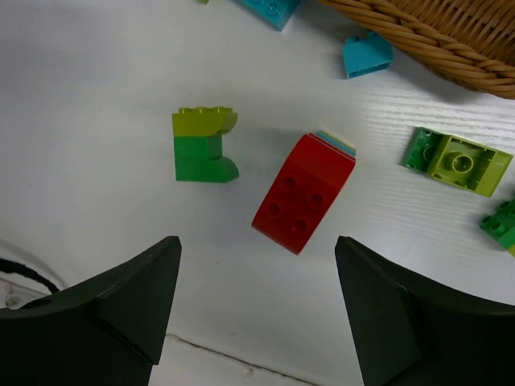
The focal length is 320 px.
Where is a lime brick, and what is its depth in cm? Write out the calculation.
Position in the image: (201, 121)
Edge pixels: (172, 121), (236, 121)
Apparent size = 236 - 172 = 64 px
Real size: about 5.3 cm
Distance = focal length * real size / apparent size = 320 * 5.3 / 64 = 26.5 cm
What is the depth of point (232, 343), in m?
0.334
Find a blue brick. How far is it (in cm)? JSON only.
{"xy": [367, 55], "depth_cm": 21.5}
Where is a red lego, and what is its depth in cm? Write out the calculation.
Position in the image: (314, 174)
Edge pixels: (272, 239), (331, 145)
Apparent size = sqrt((331 - 272)^2 + (239 - 145)^2) = 111 px
Real size: about 5.9 cm
Distance = focal length * real size / apparent size = 320 * 5.9 / 111 = 17.0 cm
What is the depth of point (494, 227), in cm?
22.8
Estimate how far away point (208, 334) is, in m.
0.339
